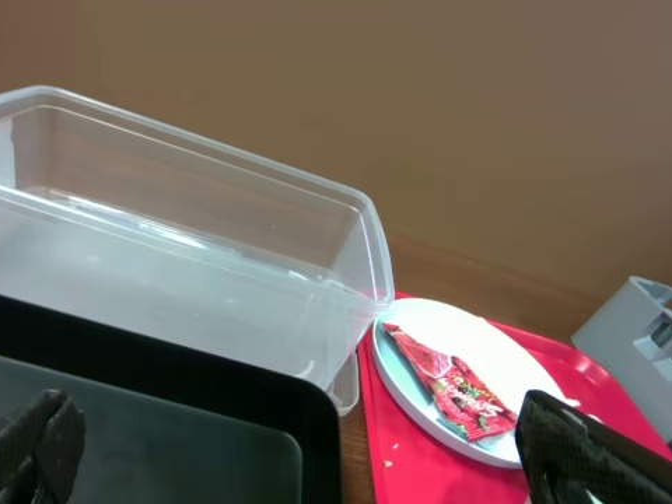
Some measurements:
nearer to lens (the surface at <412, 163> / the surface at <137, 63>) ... surface at <137, 63>
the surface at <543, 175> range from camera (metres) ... 0.64
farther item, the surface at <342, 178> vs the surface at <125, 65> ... surface at <342, 178>
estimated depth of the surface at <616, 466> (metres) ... 0.07
